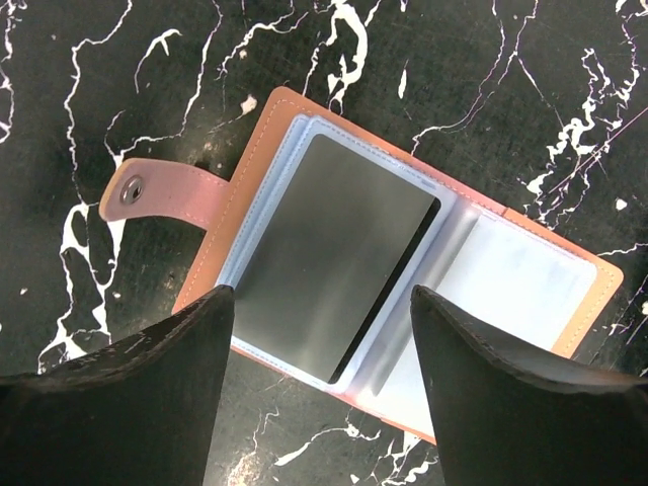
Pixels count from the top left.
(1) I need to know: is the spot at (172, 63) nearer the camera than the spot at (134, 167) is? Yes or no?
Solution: no
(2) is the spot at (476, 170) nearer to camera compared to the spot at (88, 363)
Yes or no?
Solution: no
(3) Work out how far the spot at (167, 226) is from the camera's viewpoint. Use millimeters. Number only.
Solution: 161
